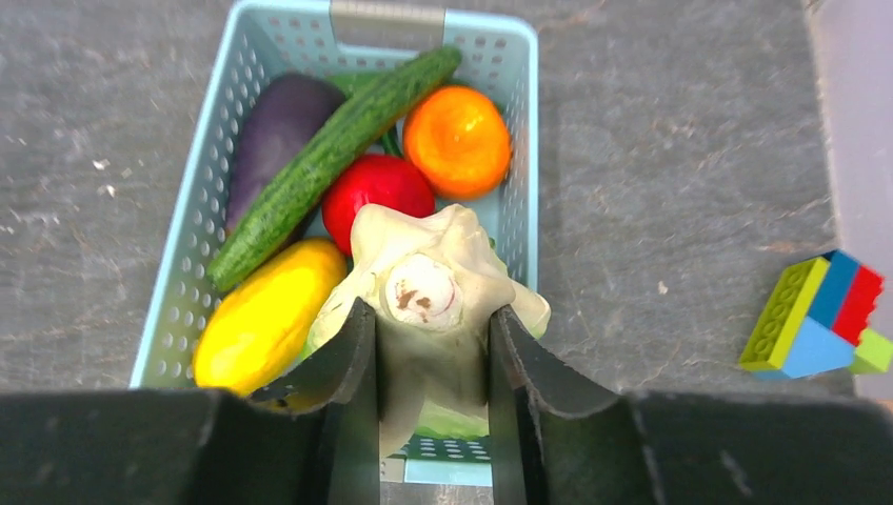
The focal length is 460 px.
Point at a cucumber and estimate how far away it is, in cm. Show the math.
Position in the image: (382, 100)
Edge pixels: (209, 277), (437, 48)
Apparent size = √((437 − 209)² + (277 − 48)²) = 323 px
Physical size ≈ 20.9 cm
Distance = focal length × physical size ÷ apparent size = 460 × 20.9 ÷ 323 = 29.8 cm
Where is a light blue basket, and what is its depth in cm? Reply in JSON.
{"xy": [280, 39], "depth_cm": 33.1}
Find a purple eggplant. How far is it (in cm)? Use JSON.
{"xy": [299, 100], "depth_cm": 29.7}
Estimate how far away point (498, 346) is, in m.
0.109
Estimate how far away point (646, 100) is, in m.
0.405
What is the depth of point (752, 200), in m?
0.382
